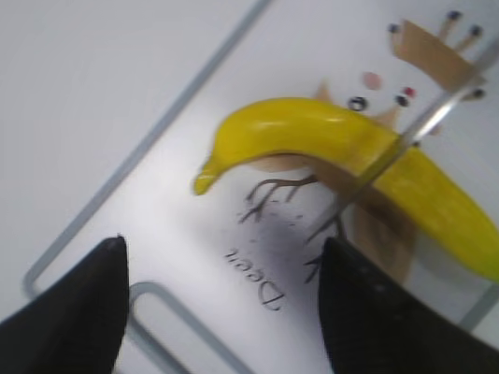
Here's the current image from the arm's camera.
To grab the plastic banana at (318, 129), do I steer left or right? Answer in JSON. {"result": "right"}
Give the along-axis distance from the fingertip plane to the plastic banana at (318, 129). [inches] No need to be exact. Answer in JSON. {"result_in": 6}
